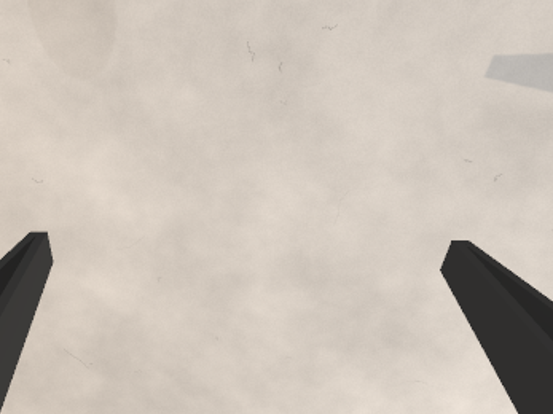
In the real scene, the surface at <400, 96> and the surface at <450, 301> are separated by 11.8 cm, point to point.
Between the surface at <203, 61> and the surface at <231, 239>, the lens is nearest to the surface at <203, 61>.
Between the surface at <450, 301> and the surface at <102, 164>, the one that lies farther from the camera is the surface at <450, 301>.
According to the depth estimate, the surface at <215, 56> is 22.0 cm from the camera.
